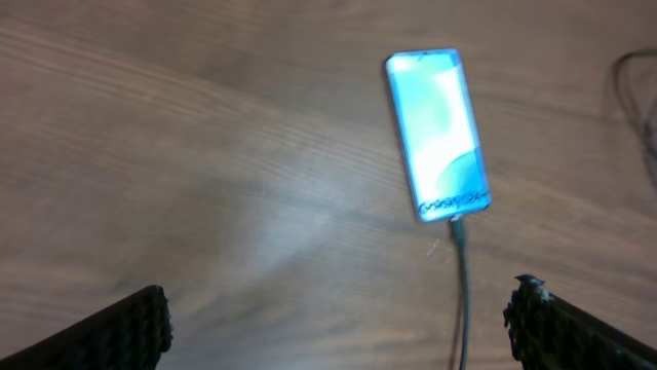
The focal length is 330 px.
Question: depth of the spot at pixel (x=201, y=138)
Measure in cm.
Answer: 26.8 cm

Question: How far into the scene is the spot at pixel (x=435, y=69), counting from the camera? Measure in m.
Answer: 0.316 m

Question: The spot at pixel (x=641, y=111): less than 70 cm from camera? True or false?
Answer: True

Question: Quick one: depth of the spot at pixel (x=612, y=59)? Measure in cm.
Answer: 38.7 cm

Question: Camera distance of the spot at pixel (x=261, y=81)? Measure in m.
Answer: 0.285 m

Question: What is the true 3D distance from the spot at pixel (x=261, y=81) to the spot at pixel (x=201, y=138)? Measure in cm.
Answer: 6.9 cm

